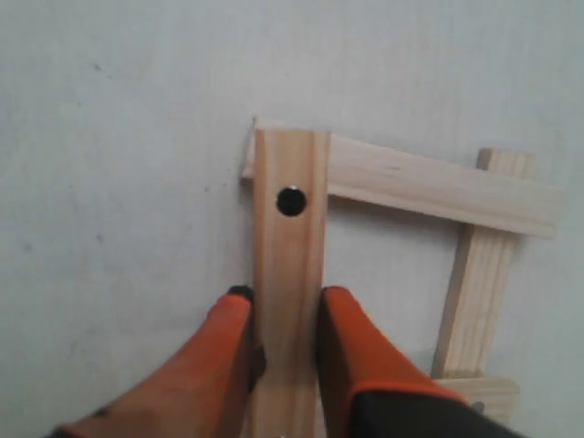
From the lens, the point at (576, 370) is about 193 mm away.
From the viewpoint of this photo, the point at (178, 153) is 128 mm away.
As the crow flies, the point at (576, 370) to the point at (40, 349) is 205 mm.
